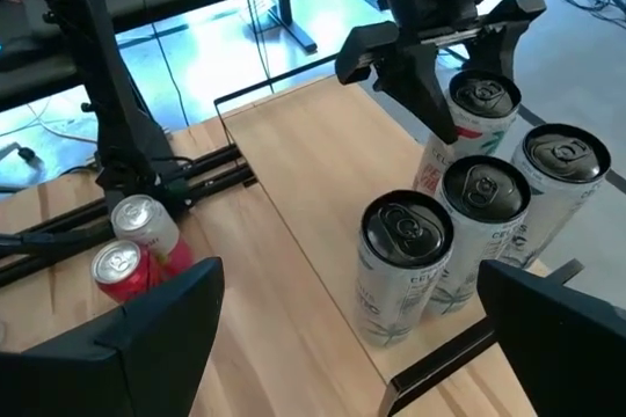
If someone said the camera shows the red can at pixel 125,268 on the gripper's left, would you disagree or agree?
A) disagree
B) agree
B
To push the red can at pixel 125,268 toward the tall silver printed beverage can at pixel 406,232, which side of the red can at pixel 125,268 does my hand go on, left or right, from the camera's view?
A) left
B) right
A
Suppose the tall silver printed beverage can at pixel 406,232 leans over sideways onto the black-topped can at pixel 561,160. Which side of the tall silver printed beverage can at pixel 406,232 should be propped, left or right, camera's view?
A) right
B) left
A
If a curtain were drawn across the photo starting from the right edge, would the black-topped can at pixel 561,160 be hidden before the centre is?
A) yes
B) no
A
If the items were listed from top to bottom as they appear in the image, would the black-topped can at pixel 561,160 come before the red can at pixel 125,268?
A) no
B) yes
B
